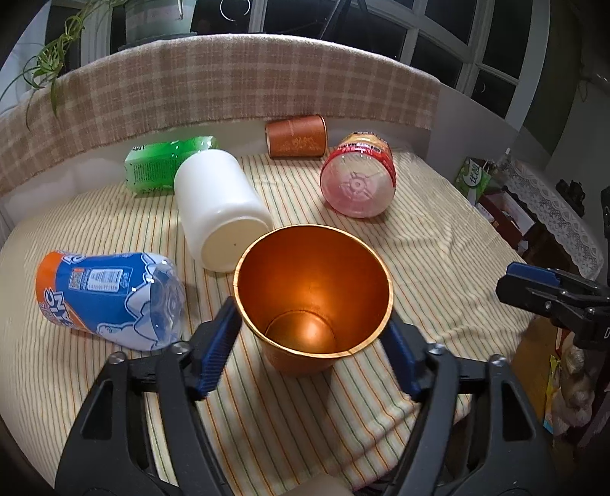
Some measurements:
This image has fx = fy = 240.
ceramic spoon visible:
no
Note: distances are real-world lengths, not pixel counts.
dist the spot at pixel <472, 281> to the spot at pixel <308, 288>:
21.4 cm
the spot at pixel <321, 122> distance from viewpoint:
31.3 cm
